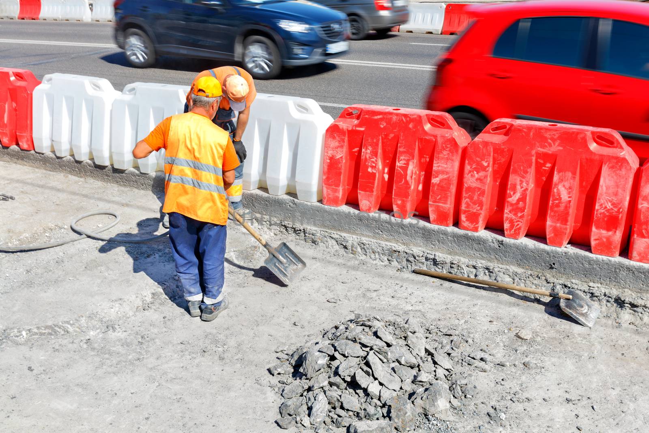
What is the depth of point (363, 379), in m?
3.68
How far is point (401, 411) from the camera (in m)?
3.52
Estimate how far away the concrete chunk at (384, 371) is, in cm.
372.1
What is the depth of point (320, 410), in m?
3.58
